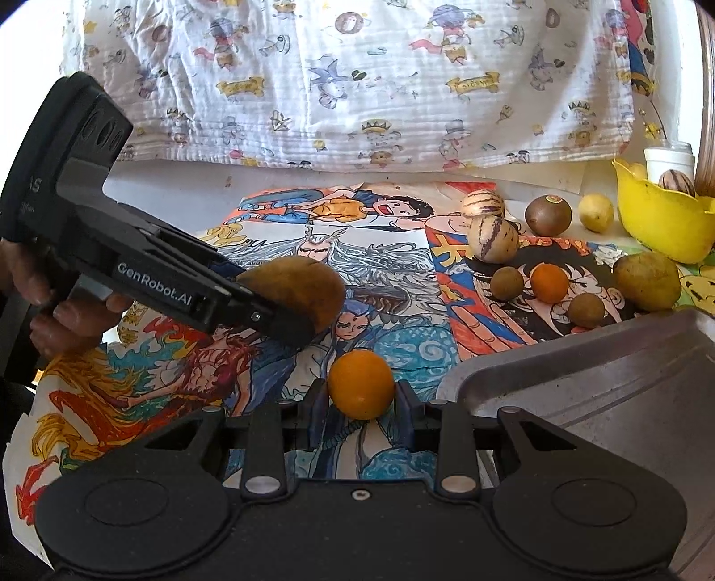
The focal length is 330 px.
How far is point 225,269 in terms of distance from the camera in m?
0.210

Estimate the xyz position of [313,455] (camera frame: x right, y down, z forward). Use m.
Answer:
(-0.023, 0.070, 0.147)

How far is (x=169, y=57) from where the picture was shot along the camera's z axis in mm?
333

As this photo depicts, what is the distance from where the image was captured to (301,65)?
0.338 metres

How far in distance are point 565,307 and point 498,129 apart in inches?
11.15

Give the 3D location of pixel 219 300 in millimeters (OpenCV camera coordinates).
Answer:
(-57, -3, 127)

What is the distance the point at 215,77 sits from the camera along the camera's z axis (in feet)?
1.156

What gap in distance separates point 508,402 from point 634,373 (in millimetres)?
104

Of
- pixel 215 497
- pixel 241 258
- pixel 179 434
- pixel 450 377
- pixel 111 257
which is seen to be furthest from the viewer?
pixel 241 258

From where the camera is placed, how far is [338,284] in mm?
212

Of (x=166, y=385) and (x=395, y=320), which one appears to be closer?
(x=166, y=385)

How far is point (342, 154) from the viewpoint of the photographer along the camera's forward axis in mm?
407

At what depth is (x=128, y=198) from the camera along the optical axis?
0.470 m

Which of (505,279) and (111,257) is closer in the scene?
(111,257)

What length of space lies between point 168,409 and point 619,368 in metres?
0.284

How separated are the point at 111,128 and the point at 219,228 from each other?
19.8 cm

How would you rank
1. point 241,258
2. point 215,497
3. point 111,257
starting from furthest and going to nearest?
point 241,258 → point 111,257 → point 215,497

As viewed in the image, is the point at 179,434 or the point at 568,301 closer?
the point at 179,434

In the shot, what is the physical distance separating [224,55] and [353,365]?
45.6 centimetres

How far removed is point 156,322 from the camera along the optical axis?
0.220 m

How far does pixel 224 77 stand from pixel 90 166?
1.069ft

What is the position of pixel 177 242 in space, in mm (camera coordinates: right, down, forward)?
(-117, -42, 187)

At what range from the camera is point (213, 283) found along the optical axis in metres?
0.131
